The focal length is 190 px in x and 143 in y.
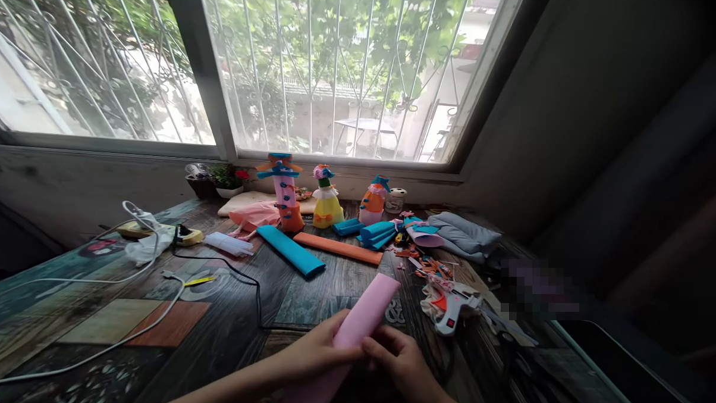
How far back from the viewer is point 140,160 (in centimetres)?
71.5

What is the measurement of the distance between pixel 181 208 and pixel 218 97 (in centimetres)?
51.5

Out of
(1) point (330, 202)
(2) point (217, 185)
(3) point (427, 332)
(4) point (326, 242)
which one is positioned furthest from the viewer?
(2) point (217, 185)

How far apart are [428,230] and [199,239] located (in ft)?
2.038

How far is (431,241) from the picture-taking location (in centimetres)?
50.8

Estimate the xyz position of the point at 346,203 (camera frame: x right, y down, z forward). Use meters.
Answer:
(-0.053, 0.010, 0.817)

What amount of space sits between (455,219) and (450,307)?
355mm

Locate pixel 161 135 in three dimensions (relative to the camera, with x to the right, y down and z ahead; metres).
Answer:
(-2.272, -1.018, 2.133)

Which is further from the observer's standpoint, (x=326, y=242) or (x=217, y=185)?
(x=217, y=185)

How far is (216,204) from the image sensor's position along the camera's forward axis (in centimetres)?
70.7

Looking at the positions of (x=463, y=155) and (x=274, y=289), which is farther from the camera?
(x=463, y=155)

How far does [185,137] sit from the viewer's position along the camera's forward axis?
2.484 m

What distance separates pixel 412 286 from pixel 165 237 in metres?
0.617

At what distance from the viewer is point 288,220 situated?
0.550 metres

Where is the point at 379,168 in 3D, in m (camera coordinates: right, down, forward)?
(0.093, -0.193, 0.832)

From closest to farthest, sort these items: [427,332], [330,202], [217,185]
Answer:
1. [427,332]
2. [330,202]
3. [217,185]

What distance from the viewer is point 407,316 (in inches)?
13.32

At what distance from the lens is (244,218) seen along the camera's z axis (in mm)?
546

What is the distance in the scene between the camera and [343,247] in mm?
481

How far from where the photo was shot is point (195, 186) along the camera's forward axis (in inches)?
28.03

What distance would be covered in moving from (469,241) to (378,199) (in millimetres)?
298

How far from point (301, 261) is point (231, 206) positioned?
0.415 metres

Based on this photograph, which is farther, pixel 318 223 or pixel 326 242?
pixel 318 223
